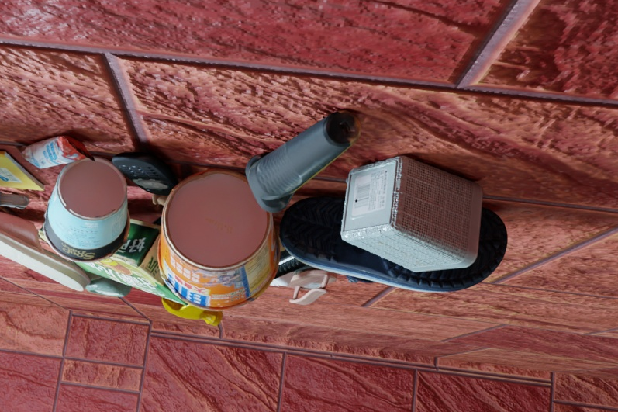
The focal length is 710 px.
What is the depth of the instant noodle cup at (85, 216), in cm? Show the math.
Edge pixels: (85, 158), (85, 260)
Actual size ≈ 12.1 cm
Size in the image = 260 − 158 = 102 px
Depth = focal length × actual size / size in the image = 710 × 12.1 / 102 = 84.2 cm
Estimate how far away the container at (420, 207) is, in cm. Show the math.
Edge pixels: (342, 214), (481, 214)
Actual size ≈ 13.9 cm
Size in the image = 481 − 342 = 139 px
Depth = focal length × actual size / size in the image = 710 × 13.9 / 139 = 71.0 cm
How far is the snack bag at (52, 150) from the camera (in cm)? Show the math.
Edge pixels: (24, 159), (83, 145)
Actual size ≈ 6.6 cm
Size in the image = √((83 − 24)² + (159 − 145)²) = 61 px
Depth = focal length × actual size / size in the image = 710 × 6.6 / 61 = 76.8 cm
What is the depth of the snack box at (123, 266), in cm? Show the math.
Edge pixels: (76, 264), (184, 301)
Actual size ≈ 16.0 cm
Size in the image = √((184 − 76)² + (301 − 264)²) = 114 px
Depth = focal length × actual size / size in the image = 710 × 16.0 / 114 = 99.6 cm
